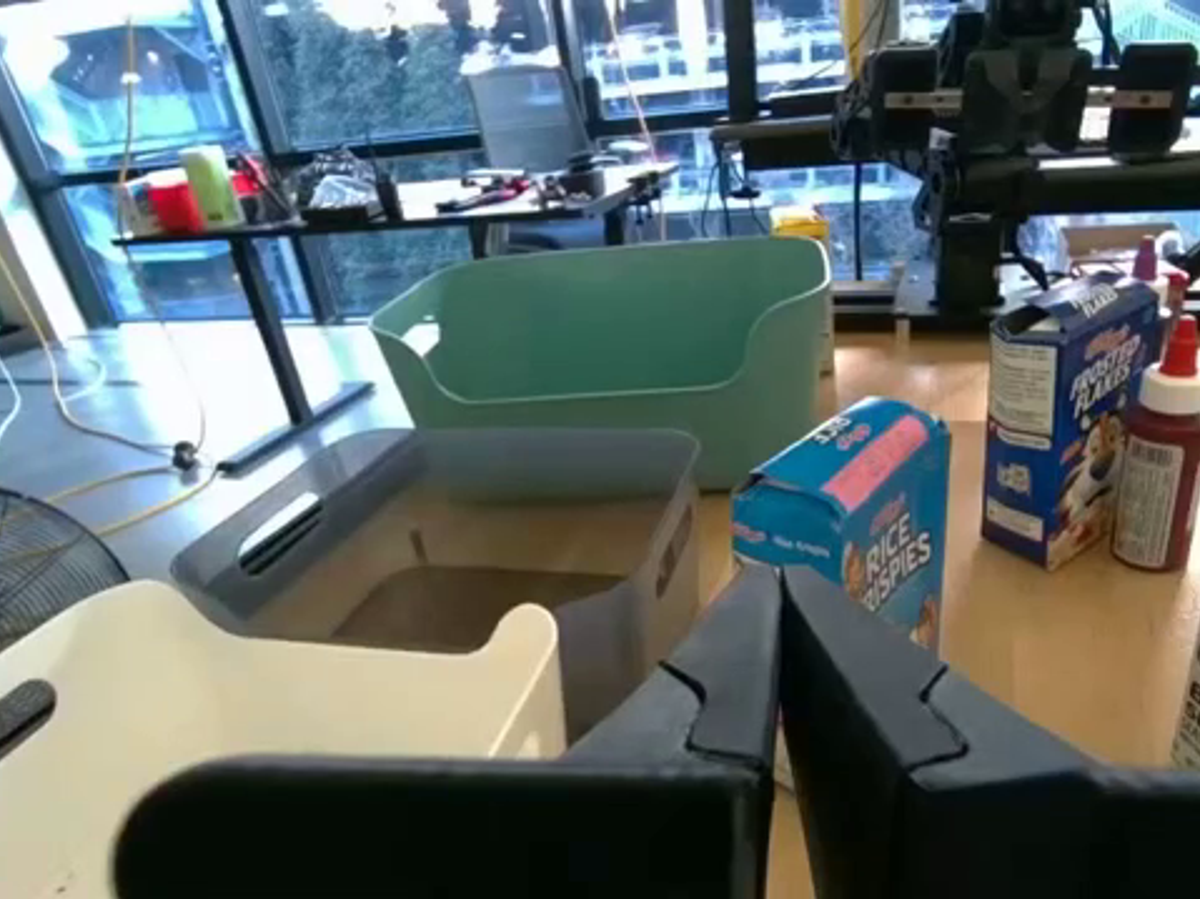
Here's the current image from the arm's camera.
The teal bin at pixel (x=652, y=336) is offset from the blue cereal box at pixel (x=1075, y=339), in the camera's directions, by 19.5 cm left, 4.0 cm up and 26.4 cm forward.
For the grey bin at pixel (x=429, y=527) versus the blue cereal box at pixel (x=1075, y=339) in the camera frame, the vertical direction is down.
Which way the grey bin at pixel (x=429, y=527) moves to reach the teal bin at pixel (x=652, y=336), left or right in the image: right.
